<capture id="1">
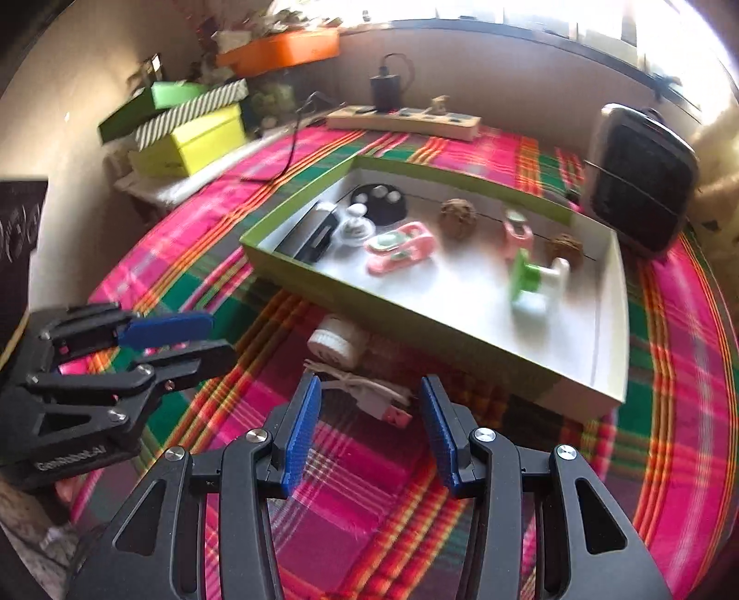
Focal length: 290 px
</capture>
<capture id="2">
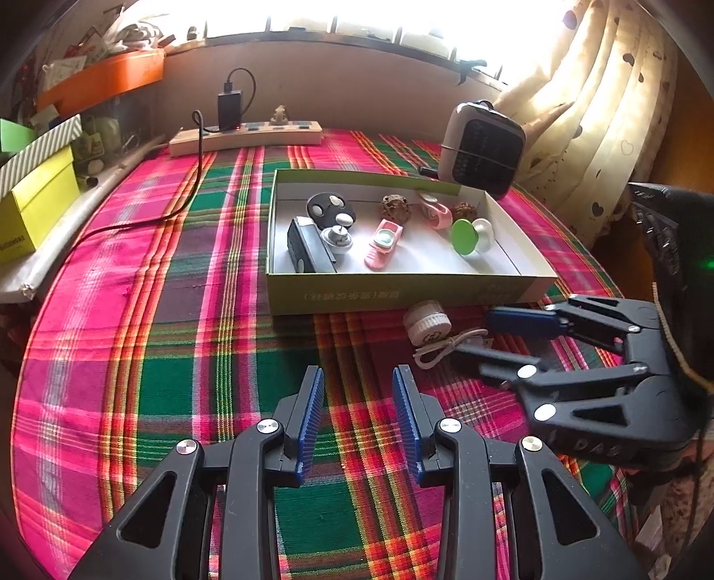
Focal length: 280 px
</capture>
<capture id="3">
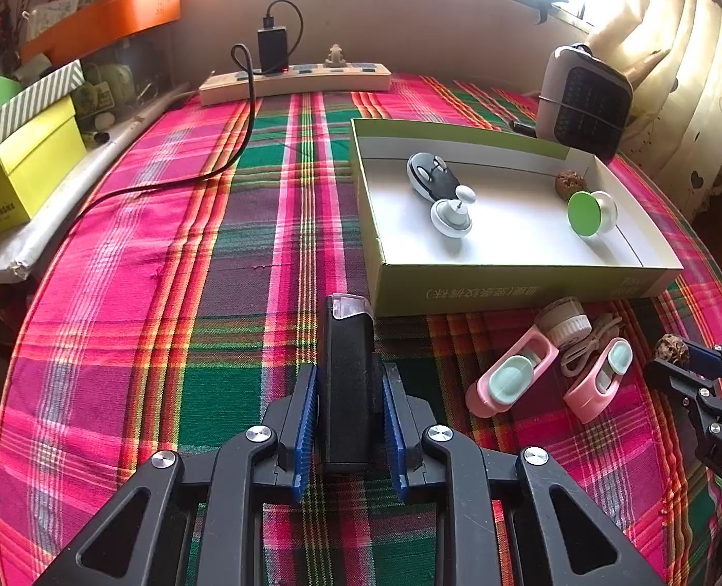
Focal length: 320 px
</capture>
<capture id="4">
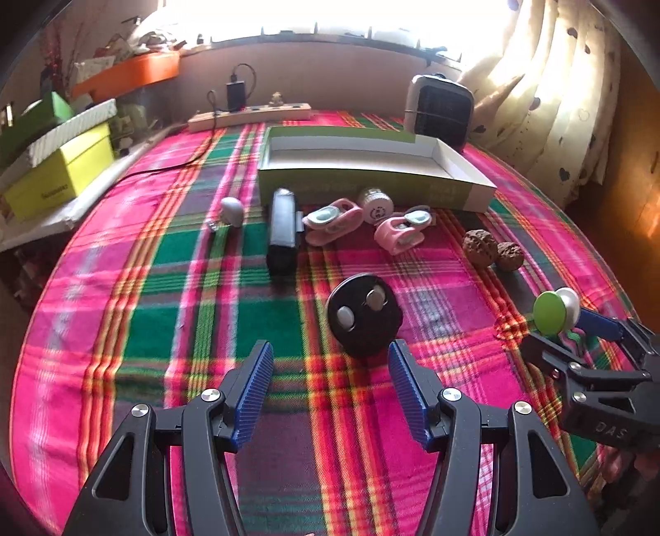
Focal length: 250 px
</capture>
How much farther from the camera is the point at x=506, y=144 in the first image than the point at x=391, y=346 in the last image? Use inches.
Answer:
9.1 inches
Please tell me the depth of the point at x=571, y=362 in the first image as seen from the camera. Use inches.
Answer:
5.3 inches
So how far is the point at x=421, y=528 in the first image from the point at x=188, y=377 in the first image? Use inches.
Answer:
4.8 inches
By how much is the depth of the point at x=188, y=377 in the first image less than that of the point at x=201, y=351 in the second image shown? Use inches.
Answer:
1.6 inches
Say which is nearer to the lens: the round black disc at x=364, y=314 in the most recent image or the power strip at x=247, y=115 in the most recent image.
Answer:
The round black disc
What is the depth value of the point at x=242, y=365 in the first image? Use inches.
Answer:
6.2 inches
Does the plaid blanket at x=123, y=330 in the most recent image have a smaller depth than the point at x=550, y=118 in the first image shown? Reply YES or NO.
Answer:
YES
